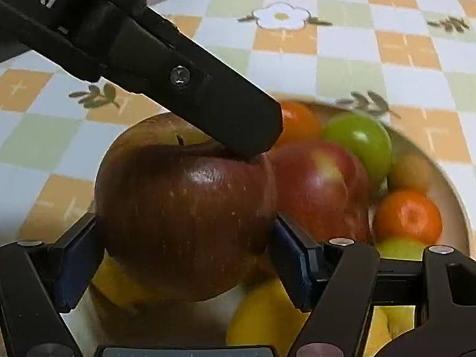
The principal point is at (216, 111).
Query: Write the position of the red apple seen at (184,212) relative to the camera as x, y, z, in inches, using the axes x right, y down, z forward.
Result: (0.0, 1.0, 4.5)
